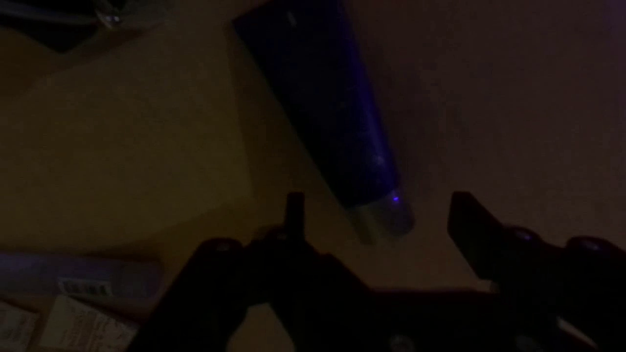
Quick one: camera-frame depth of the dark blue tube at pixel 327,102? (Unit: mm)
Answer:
About 150 millimeters from the camera.
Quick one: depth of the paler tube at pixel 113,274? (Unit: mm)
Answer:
About 181 millimeters from the camera.
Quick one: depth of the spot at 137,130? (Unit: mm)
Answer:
About 174 millimeters from the camera.
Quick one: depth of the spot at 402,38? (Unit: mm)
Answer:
About 164 millimeters from the camera.
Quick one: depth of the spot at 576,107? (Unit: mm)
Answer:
About 179 millimeters from the camera.
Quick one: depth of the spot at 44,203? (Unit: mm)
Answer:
About 185 millimeters from the camera.
